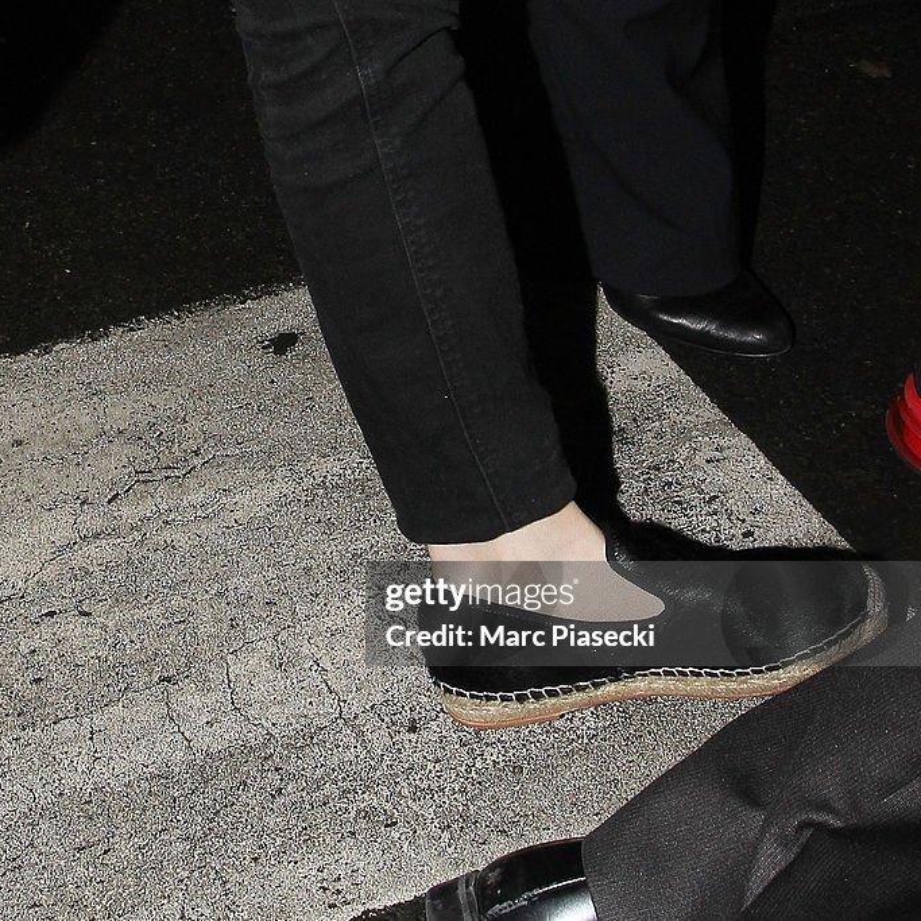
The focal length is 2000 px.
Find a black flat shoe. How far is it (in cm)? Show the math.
Location: (693, 634)
Opposite edges: (433, 680), (883, 588)
Size in pixels = √((883 − 433)² + (680 − 588)²) = 459 px
Physical size ≈ 25.2 cm
Distance = focal length × physical size / size in pixels = 2000 × 25.2 / 459 = 109.8 cm
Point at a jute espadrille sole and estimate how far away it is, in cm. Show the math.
Location: (666, 678)
Opposite edges: (451, 715), (885, 625)
Size in pixels = √((885 − 451)² + (715 − 625)²) = 443 px
Physical size ≈ 24.3 cm
Distance = focal length × physical size / size in pixels = 2000 × 24.3 / 443 = 109.7 cm
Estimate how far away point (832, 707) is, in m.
0.88
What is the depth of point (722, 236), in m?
1.28
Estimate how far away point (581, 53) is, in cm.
119.0
